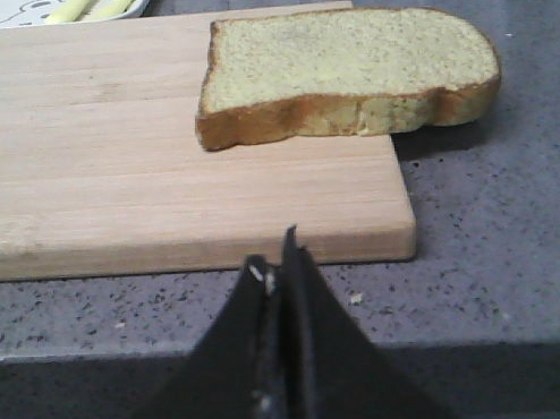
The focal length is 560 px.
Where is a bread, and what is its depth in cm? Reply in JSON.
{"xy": [341, 71], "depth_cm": 26.5}
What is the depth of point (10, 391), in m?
0.18
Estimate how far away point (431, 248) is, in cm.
20.5
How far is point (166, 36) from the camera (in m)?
0.37
